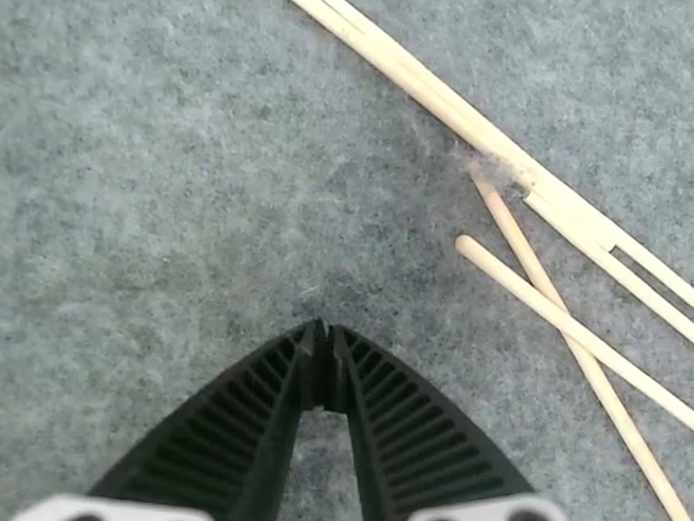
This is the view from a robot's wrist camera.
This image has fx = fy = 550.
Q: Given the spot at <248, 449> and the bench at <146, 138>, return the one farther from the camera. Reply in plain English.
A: Comparing how far the spot at <248, 449> and the bench at <146, 138> are from the camera, the farther is the bench at <146, 138>.
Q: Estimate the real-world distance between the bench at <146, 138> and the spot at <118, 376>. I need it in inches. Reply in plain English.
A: The vector from the bench at <146, 138> to the spot at <118, 376> has a length of 2.5 inches.
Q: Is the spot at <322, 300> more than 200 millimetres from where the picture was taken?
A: no
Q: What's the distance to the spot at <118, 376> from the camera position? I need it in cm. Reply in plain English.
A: The z-distance from the camera to the spot at <118, 376> is 14.0 centimetres.
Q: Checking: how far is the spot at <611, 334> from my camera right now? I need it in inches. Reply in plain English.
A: The camera sees the spot at <611, 334> at a depth of 7.5 inches.
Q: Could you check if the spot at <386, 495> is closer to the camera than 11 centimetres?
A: yes
